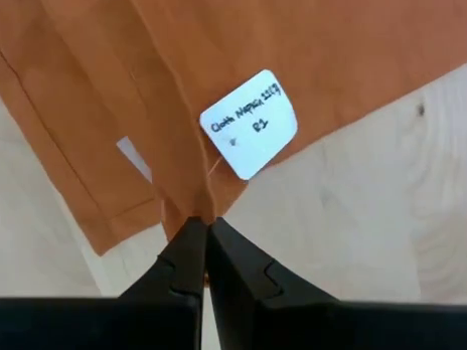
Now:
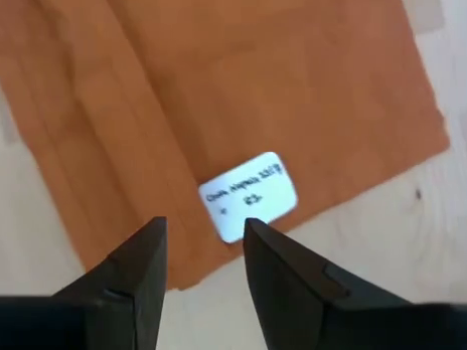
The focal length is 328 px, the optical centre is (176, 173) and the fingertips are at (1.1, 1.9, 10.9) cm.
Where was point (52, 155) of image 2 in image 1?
[14, 86]
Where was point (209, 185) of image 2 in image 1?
[212, 112]
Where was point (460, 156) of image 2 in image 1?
out of view
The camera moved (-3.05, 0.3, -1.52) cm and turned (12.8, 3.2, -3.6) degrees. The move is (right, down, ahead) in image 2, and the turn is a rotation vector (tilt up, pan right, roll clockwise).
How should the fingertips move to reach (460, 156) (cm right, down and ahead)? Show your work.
Same point in image 1: out of view, so can't triangulate
Estimated depth ≈ 19.3 cm
Right of the camera ≈ 17.0 cm
Down from the camera ≈ -1.0 cm
Offset = (right, down, depth) − fingertips = (17.0, -1.0, 19.3) − (1.1, 1.9, 10.9) = (15.9, -2.9, 8.4) cm
Between the fingers? no
